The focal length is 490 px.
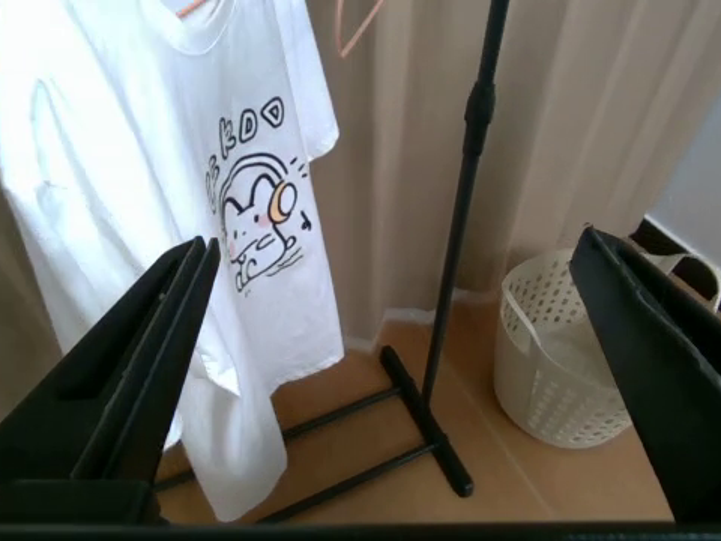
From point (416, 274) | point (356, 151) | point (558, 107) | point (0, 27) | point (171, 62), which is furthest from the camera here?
point (416, 274)

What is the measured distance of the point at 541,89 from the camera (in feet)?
3.223

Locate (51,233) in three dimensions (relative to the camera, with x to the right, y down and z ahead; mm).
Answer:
(-166, -20, 262)

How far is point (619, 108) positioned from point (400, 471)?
974mm

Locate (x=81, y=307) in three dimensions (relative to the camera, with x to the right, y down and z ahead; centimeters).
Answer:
(-16.9, 2.2, 29.7)

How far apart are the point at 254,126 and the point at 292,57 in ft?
0.392

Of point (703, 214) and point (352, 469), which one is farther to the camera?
point (703, 214)

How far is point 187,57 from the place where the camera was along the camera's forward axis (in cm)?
38.5

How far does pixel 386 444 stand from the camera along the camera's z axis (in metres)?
1.141

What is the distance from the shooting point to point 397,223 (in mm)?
1133

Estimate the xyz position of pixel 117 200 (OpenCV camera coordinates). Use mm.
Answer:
(-144, -42, 292)

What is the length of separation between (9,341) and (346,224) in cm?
64.4

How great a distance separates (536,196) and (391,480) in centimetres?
76.9

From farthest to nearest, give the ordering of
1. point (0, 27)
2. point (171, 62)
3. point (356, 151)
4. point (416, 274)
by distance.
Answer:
point (416, 274) > point (356, 151) > point (171, 62) > point (0, 27)

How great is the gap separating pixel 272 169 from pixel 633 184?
1.224 metres

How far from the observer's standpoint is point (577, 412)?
96.2cm

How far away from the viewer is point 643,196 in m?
1.477

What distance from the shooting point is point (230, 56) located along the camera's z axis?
17.91 inches

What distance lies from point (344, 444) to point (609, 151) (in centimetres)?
97.7

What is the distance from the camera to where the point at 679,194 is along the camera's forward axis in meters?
1.447

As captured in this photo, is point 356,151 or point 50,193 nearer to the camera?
point 50,193

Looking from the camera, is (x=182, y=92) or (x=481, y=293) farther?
(x=481, y=293)

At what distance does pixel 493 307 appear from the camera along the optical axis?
1434mm
